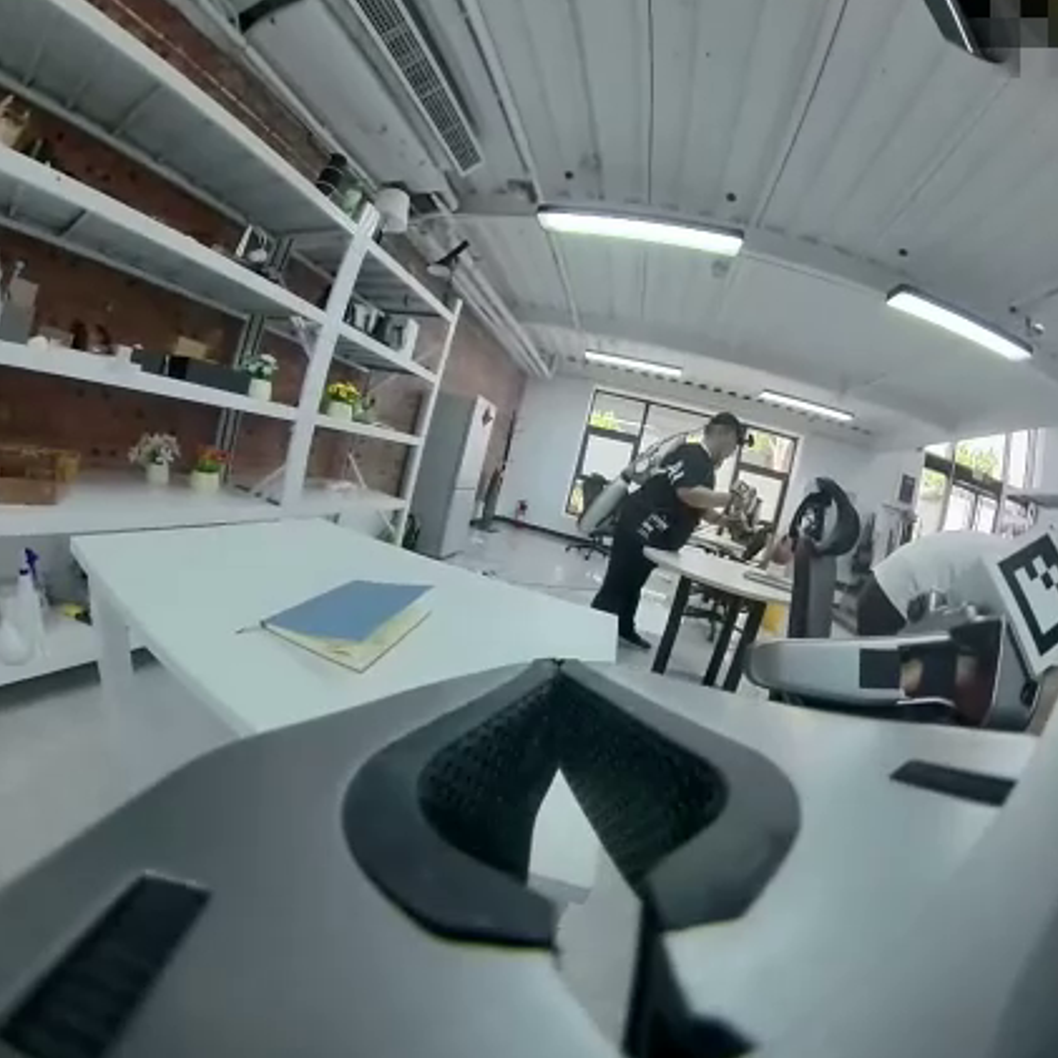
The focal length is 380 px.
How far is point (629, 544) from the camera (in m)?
2.107
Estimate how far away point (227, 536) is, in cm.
61.9
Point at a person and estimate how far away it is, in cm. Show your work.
Position in the image: (662, 508)
Endpoints: (625, 497), (690, 535)
Size in the image = sqrt((690 - 625)^2 + (535 - 497)^2) = 75 px
Real size: about 42.8 cm
Distance from the camera = focal length * real size / size in the image = 380 * 42.8 / 75 = 216.9 cm
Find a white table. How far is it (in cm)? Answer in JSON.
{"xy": [224, 659], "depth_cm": 29.7}
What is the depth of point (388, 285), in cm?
197.1
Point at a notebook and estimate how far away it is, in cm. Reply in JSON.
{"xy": [350, 619], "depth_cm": 45.4}
